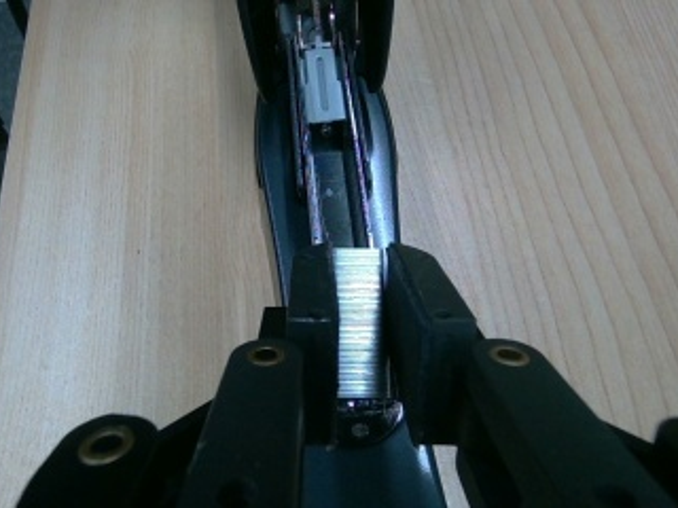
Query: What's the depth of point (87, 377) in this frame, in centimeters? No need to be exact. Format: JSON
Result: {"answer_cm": 15}
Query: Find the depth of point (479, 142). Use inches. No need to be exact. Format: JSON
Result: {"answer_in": 7}
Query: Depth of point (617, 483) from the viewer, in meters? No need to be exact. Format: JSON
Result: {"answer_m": 0.05}
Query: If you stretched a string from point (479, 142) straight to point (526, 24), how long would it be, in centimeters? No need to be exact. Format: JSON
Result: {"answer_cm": 7}
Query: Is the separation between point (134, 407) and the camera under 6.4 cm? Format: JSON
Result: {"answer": false}
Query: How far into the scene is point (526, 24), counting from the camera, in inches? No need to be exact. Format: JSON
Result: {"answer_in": 8}
